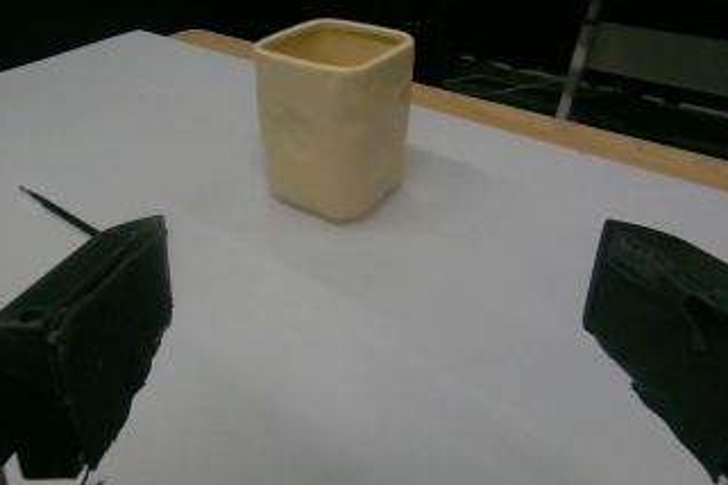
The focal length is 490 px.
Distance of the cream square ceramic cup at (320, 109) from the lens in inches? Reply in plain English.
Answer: Looks like 11 inches.
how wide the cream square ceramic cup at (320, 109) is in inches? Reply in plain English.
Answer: Something like 4 inches.
